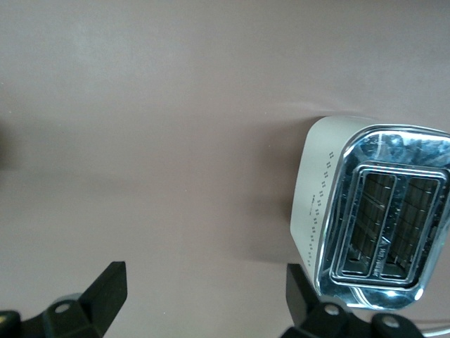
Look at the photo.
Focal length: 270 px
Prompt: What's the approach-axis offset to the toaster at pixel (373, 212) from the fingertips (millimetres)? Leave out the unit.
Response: 175

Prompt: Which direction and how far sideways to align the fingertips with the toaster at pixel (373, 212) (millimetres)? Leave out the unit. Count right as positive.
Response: 197

